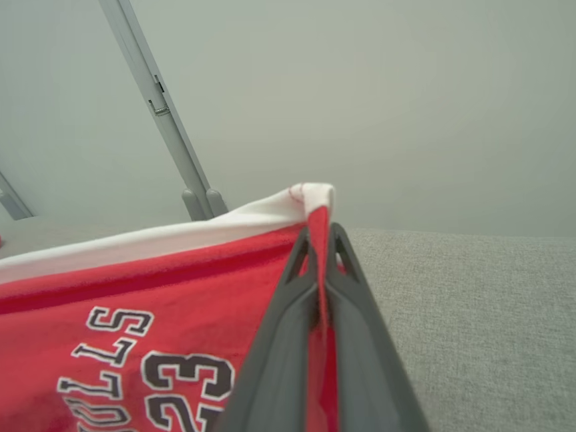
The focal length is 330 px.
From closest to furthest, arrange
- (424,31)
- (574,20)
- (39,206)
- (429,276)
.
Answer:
1. (429,276)
2. (574,20)
3. (424,31)
4. (39,206)

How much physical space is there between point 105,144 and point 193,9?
17.29 inches

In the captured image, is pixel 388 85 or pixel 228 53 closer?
pixel 388 85

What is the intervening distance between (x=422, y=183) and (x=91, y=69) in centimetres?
67.8

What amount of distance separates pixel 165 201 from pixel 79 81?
0.313m

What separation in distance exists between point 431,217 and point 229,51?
0.415 metres

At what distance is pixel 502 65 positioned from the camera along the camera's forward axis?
13.94 inches

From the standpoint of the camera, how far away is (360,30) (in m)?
0.409

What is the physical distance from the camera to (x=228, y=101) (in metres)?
0.579

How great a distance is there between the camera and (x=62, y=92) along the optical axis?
0.762 m

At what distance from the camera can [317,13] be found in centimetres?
42.3

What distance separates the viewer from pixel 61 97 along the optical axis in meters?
0.775

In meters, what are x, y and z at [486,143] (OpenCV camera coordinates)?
(0.260, -0.094, 0.411)

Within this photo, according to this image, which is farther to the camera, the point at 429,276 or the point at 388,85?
the point at 388,85

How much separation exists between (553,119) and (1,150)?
1.403 m

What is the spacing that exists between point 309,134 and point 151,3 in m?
0.334

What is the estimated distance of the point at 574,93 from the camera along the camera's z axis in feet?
1.095

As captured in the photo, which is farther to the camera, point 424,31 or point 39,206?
point 39,206

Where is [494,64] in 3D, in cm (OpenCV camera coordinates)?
(23.9, -17.5, 35.7)

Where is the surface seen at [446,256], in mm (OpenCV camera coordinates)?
(117, 30, 235)

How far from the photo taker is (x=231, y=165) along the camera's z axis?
2.189ft

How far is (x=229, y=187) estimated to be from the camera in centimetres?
70.9

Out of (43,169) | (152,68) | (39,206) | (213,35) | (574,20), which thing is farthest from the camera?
(39,206)
